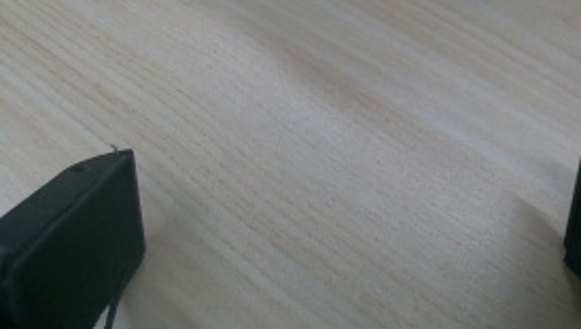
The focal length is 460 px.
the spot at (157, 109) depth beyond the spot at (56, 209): 5.1 cm.
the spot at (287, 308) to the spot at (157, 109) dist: 5.7 cm.
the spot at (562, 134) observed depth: 10.7 cm.
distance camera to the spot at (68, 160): 11.0 cm.
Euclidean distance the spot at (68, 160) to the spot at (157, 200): 2.5 cm.
